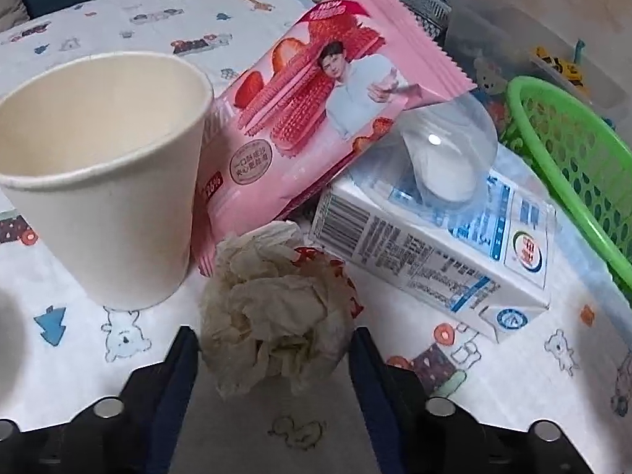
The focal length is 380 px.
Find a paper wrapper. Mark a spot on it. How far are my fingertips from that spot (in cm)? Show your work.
Where the fingertips would meet: at (269, 339), depth: about 13.1 cm
Paper wrapper: at (279, 306), depth: about 10.8 cm
Forward = object depth - fingertip depth = 10.8 - 13.1 = -2.3 cm
Right of the fingertips: about 0.3 cm
Down from the fingertips: about -1.6 cm
Total distance = sqrt(forward^2 + right^2 + down^2) = sqrt((-2.3)^2 + 0.3^2 + (-1.6)^2) = 2.8 cm
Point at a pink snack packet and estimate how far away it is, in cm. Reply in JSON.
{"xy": [355, 63], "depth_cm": 11.2}
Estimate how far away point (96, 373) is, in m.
0.133
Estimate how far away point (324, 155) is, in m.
0.119
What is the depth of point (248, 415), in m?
0.130
